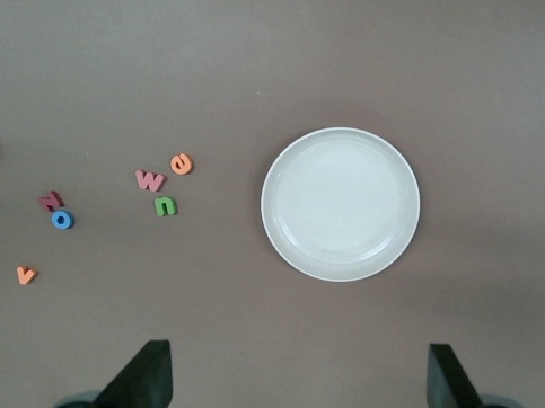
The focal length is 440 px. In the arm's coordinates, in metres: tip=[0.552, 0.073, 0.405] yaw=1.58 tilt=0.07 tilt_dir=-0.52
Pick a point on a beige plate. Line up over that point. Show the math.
Beige plate: at (340, 205)
Spot straight below the gripper: (332, 185)
Offset right in the picture ≈ 0.010 m
Offset up in the picture ≈ -0.027 m
Picture right, in the arm's axes = (cos(yaw), sin(yaw)) = (cos(1.58), sin(1.58)) = (-0.009, 1.000)
Picture up, in the arm's axes = (-sin(yaw), cos(yaw)) = (-1.000, -0.009)
Move = offset right · picture right + offset up · picture up = 0.010 · (-0.009, 1.000) + (-0.027) · (-1.000, -0.009) = (0.027, 0.010) m
Goal = tip + move = (0.552, 0.073) + (0.027, 0.010) = (0.579, 0.083) m
Length of the move = √(0.027² + 0.010²) = 0.029 m
Already lined up (within 0.02 m)? 0.029 ≥ 0.02, so no
